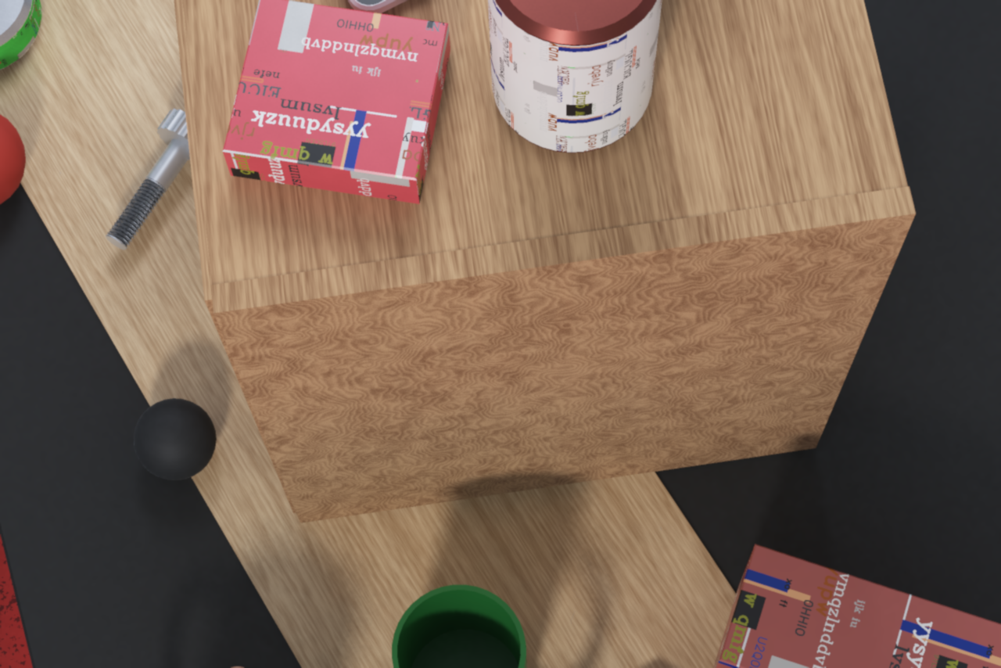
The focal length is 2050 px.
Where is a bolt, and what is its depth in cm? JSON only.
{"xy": [154, 180], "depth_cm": 129.5}
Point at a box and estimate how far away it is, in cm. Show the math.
Pixel: (338, 100)
Edges: (239, 84), (437, 114)
Apparent size = √((437 − 239)² + (114 − 84)²) = 200 px
Physical size ≈ 9.0 cm
Distance = focal length × physical size ÷ apparent size = 2050 × 9.0 ÷ 200 = 92.2 cm
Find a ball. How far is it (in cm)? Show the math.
Pixel: (174, 439)
Edges: (134, 439), (216, 439)
Apparent size = 216 − 134 = 82 px
Physical size ≈ 4.8 cm
Distance = focal length × physical size ÷ apparent size = 2050 × 4.8 ÷ 82 = 120.0 cm
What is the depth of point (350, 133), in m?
0.911
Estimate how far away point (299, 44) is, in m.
0.927
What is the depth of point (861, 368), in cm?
127.3
